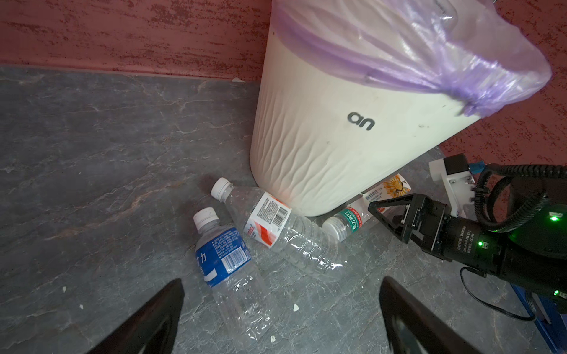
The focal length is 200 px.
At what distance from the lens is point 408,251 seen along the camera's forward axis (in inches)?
15.99

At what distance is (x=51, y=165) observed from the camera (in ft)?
0.96

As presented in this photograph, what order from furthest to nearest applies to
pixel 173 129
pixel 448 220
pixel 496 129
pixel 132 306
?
pixel 496 129
pixel 173 129
pixel 448 220
pixel 132 306

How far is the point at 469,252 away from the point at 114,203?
482 mm

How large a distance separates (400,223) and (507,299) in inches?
14.58

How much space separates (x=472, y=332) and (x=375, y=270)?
206 mm

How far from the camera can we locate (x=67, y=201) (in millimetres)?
276

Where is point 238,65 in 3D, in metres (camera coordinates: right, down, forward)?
(-0.107, -0.257, 0.496)

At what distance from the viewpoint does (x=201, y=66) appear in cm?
47.5

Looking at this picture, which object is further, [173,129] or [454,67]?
[173,129]

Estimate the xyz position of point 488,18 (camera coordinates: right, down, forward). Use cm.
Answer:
(24.3, -17.2, 23.3)

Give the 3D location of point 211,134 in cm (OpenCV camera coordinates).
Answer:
(-14.1, -7.8, 40.0)

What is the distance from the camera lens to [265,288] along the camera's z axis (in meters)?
0.26

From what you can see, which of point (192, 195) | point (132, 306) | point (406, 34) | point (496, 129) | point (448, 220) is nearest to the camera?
point (406, 34)

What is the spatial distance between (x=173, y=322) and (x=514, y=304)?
2.181 ft

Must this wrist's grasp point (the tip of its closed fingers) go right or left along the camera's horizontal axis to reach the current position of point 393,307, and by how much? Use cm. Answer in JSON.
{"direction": "right", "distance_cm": 4.8}

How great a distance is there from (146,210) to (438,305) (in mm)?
528

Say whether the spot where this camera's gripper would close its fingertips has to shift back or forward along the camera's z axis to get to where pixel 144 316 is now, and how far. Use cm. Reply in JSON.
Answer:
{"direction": "back", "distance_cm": 2.4}

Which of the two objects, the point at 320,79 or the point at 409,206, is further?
the point at 409,206

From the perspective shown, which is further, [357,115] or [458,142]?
[458,142]

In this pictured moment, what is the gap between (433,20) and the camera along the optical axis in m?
0.11

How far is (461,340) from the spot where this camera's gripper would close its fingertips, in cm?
6.5

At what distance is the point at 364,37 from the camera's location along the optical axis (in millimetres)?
127

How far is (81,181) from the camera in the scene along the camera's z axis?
11.53 inches

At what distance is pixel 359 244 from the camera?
380 mm

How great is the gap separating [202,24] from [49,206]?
15.10 inches

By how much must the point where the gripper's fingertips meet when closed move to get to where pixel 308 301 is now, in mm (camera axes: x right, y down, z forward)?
(43, 130, 212)
